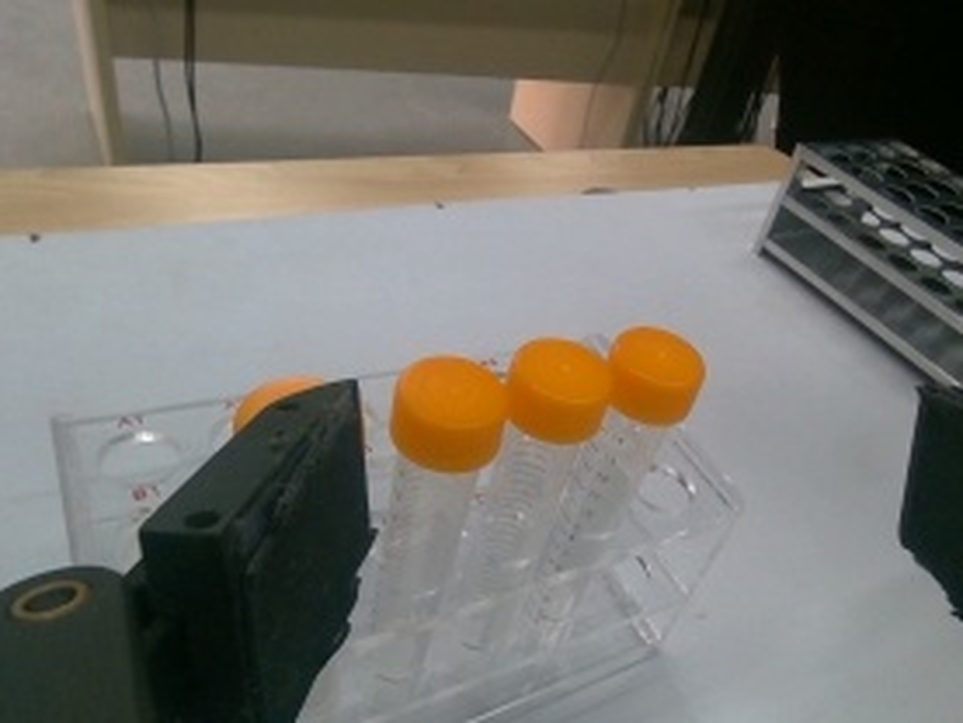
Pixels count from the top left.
the orange cap at (450, 408) aperture needed (m)	0.02
depth to the orange cap at (450, 408) (m)	0.13
